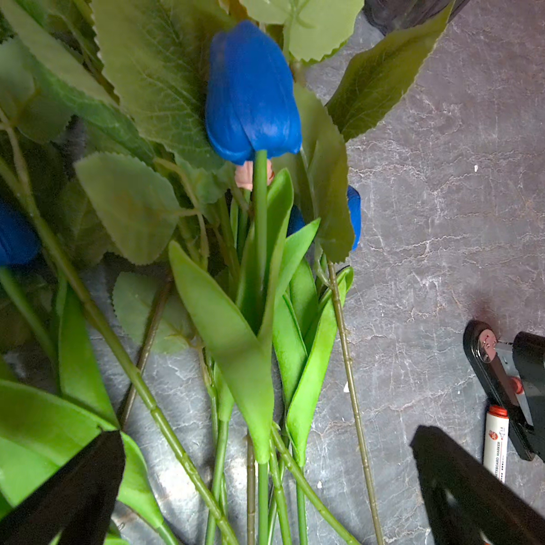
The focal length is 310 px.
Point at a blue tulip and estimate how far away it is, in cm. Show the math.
Pixel: (253, 116)
Edges: (206, 99), (293, 82)
Apparent span = sqrt((293 - 206)^2 + (99 - 82)^2) = 89 px
Real span: about 2.9 cm
Distance = focal length * real span / apparent span = 310 * 2.9 / 89 = 10.1 cm
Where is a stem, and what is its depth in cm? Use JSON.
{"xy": [332, 273], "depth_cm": 18.7}
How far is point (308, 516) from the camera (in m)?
0.20
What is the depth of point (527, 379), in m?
0.25
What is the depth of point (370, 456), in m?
0.23
